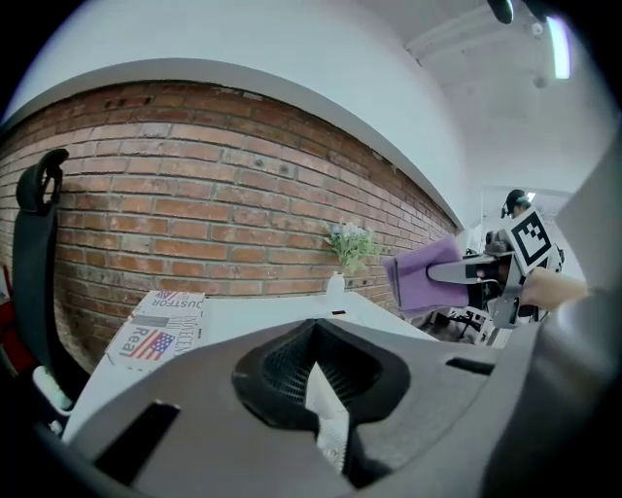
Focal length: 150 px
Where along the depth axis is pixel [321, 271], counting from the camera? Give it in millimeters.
596

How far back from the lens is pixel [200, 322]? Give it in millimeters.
294

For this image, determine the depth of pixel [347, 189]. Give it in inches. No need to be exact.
23

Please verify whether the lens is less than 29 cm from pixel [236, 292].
no

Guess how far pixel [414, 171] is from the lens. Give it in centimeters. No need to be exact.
65

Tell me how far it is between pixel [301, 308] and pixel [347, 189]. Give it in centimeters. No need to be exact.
51

